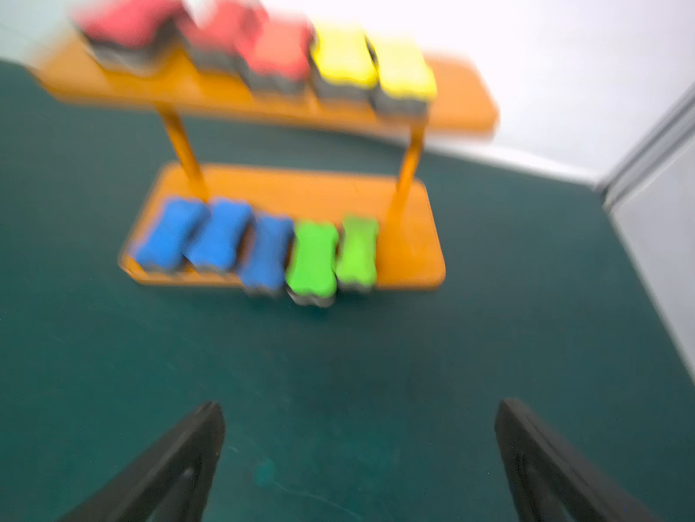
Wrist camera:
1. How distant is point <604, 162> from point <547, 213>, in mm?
119 millimeters
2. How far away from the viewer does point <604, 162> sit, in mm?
421 millimeters
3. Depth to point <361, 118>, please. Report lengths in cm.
19.1 centimeters
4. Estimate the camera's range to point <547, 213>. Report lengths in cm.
40.7 centimeters
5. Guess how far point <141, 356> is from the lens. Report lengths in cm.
22.9 centimeters
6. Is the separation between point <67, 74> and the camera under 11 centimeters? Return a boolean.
false
